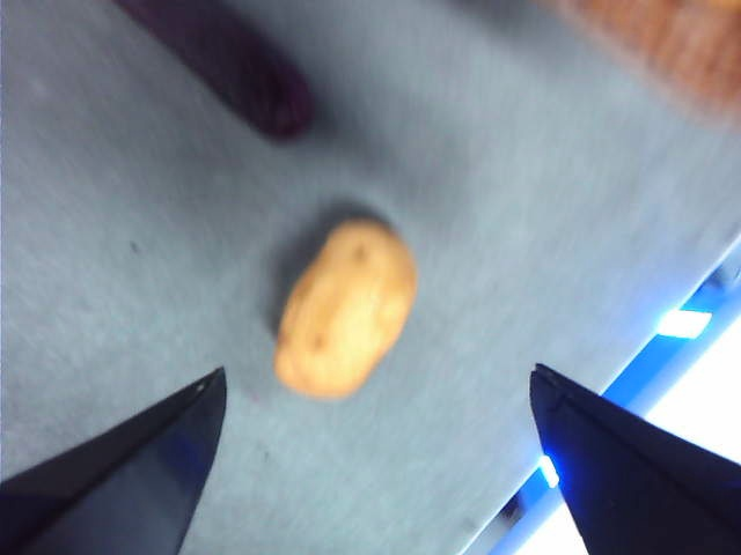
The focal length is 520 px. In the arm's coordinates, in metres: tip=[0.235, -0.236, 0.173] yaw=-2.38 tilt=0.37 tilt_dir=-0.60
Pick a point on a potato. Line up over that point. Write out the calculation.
Potato: at (345, 308)
Where the gripper would land: (400, 334)
Error right in the picture ≈ -0.024 m
Error up in the picture ≈ 0.014 m
Picture right, in the arm's axes = (cos(yaw), sin(yaw)) = (cos(-2.38), sin(-2.38)) = (-0.724, -0.690)
Picture up, in the arm's axes = (-sin(yaw), cos(yaw)) = (0.690, -0.724)
Move = error right × picture right + error up × picture up = -0.024 × (-0.724, -0.690) + 0.014 × (0.690, -0.724) = (0.027, 0.006) m
New position = tip + move = (0.235, -0.236) + (0.027, 0.006) = (0.262, -0.230) m
Length of the move = √(0.027² + 0.006²) = 0.028 m
Lined up already (within 0.02 m)? 0.028 ≥ 0.02, so no
